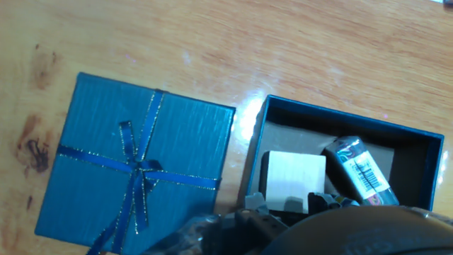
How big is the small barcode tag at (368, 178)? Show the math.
Real span ~ 3.3 cm
Edges: (355, 157), (376, 192)
Span in the image = sqrt((376 - 355)**2 + (192 - 157)**2) = 41 px
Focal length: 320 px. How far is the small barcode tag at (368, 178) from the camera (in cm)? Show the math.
Distance = focal length * real span / span in the image = 320 * 3.3 / 41 = 25.8 cm
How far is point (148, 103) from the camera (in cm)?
29.6
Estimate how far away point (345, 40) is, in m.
0.34
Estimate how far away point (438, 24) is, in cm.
34.2
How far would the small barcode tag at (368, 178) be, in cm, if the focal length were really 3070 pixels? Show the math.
Distance = focal length * real span / span in the image = 3070 * 3.3 / 41 = 247.1 cm
